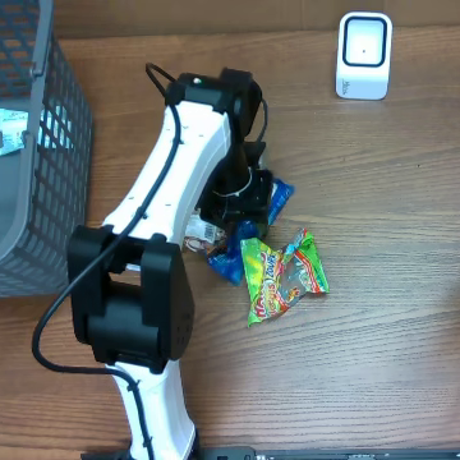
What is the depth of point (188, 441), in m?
0.68
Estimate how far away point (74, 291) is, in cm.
50.0
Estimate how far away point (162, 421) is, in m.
0.61
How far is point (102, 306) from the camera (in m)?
0.50
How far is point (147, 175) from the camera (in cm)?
53.7
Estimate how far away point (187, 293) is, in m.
0.53
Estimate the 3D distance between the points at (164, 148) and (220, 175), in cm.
15.2
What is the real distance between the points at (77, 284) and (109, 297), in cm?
3.4
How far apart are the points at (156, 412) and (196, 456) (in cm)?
14.2
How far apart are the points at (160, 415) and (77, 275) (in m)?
0.19
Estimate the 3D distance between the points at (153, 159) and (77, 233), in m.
0.10
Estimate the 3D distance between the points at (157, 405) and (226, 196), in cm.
27.1
